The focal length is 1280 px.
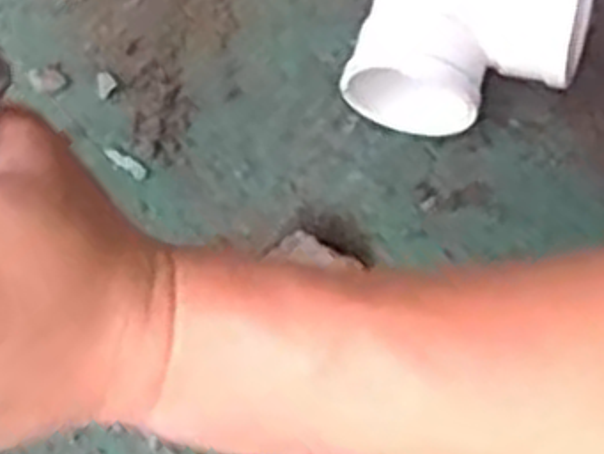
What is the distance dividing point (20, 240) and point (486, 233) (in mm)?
274

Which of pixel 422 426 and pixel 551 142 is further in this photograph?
pixel 551 142

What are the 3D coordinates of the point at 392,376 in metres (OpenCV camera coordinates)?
(0.024, 0.040, 0.344)

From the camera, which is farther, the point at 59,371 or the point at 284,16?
the point at 284,16

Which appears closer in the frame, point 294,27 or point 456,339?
point 456,339

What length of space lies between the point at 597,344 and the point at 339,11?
269mm

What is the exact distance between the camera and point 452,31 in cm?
51.5

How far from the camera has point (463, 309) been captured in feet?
1.14

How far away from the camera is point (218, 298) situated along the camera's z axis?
1.127 feet

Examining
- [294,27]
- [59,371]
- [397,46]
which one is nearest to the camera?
[59,371]

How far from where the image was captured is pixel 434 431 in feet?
1.15

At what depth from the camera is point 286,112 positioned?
55.5 cm

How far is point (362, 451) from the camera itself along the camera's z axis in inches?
14.06

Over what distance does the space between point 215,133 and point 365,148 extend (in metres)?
0.07

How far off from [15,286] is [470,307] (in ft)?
0.40

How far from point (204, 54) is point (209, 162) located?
0.170 feet

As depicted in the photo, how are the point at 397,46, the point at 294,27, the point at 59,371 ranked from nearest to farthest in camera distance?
the point at 59,371
the point at 397,46
the point at 294,27

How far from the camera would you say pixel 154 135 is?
1.790 feet

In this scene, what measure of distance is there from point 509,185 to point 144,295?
251mm

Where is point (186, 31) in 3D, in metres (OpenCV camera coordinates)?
(-0.051, -0.087, 0.564)

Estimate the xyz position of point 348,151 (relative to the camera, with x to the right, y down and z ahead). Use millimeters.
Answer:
(20, -32, 549)

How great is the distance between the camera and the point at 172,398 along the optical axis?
1.150 ft

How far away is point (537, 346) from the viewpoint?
346 mm
